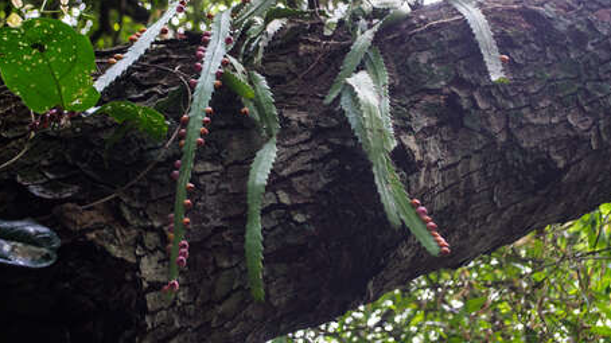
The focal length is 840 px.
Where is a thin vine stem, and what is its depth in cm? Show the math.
Pixel: (159, 155)
Opposite edges: (88, 209), (185, 78)
Size in pixels = sqrt((185 - 88)^2 + (209 - 78)^2) = 163 px
Real size ≈ 16.1 cm
Depth = focal length * real size / size in pixels = 840 * 16.1 / 163 = 83.0 cm
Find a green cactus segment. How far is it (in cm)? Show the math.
Pixel: (198, 124)
Opposite edges: (168, 280), (222, 11)
Size in pixels = sqrt((222 - 168)^2 + (280 - 11)^2) = 274 px
Real size ≈ 30.6 cm
Depth = focal length * real size / size in pixels = 840 * 30.6 / 274 = 93.8 cm
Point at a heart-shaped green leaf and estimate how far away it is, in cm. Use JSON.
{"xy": [46, 65], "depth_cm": 81.8}
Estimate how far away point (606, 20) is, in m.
1.246
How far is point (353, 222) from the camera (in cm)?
94.1
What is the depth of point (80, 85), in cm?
83.3
